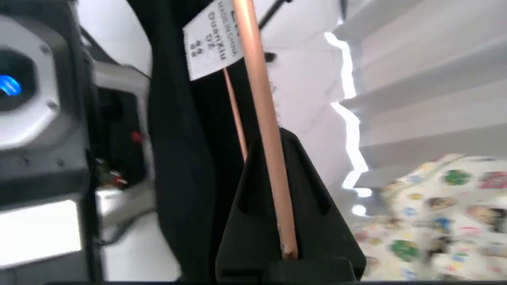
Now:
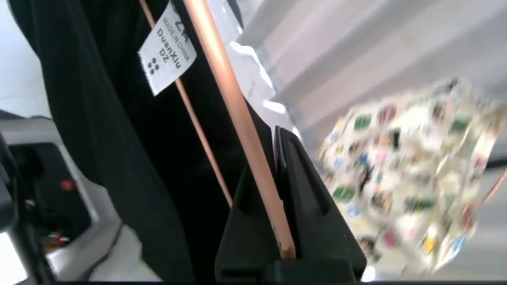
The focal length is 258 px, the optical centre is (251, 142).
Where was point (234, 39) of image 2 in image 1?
[331, 29]
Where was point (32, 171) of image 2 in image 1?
[113, 114]
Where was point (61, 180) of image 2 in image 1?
[132, 131]
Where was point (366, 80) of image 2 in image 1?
[473, 118]
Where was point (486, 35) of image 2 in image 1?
out of view
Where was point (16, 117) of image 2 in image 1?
[112, 62]
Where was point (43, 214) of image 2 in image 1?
[113, 154]
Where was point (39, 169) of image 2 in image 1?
[118, 114]
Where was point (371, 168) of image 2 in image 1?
[452, 238]
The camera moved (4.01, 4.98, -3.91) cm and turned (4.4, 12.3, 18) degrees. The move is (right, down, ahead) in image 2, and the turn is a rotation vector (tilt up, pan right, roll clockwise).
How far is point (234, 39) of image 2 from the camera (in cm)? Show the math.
Same point in image 1: (331, 29)
Lens distortion: small
With the camera's turn undone = (331, 29) rotated by (-4.4, -12.3, -18) degrees = (240, 45)
Disparity in x = 240 - 234 = 6 px, too small to triangulate
Depth by eye ≈ 164.6 cm
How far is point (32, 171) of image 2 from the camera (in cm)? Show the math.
Same point in image 1: (113, 114)
Lens distortion: small
With the camera's turn undone = (113, 114) rotated by (-4.4, -12.3, -18) degrees = (33, 191)
Disparity in y = 191 - 171 = 20 px
Pixels from centre = 191 - 142 = 49 px
Depth = (focal length · move down - pixels from centre · move ahead) / disparity = (258 · 4.98 - 49 · (-3.91)) / 20 = (1284.84 - (-191.59)) / 20 = 1476.43 / 20 = 73.8 cm
